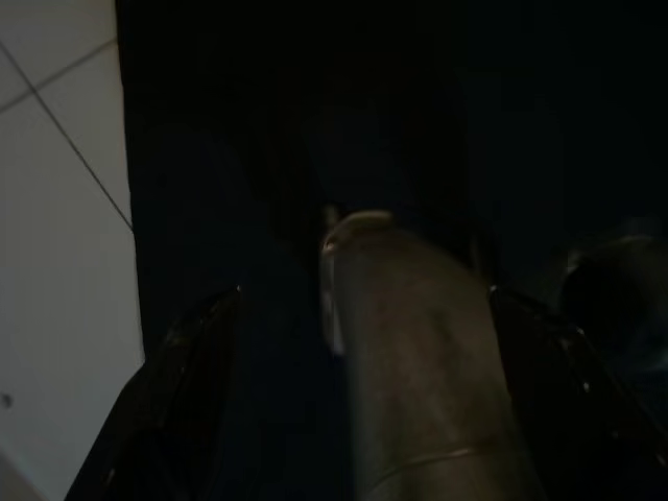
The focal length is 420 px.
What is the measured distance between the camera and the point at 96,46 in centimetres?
56.7

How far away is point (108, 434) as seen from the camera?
0.214 ft

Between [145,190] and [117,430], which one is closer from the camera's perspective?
[117,430]

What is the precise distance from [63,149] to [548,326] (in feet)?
2.184

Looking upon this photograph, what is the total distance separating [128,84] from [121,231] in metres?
0.207

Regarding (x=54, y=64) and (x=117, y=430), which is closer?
(x=117, y=430)

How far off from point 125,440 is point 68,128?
0.648m

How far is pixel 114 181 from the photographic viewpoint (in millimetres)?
596

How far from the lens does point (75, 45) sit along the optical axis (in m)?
0.566

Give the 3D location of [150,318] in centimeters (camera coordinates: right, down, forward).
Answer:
(-28.0, 9.8, 63.3)

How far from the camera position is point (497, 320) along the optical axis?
10.5cm

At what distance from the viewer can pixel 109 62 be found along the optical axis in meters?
0.572

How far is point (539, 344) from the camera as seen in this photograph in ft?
0.281

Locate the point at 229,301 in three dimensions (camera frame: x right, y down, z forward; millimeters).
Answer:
(-26, 11, 102)

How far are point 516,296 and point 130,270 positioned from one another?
61.1cm

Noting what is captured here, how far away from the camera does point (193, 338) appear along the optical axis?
82 mm

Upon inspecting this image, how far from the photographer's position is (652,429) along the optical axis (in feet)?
0.211

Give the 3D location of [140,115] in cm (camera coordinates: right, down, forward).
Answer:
(-27.9, -19.5, 59.5)

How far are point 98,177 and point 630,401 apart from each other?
661 mm
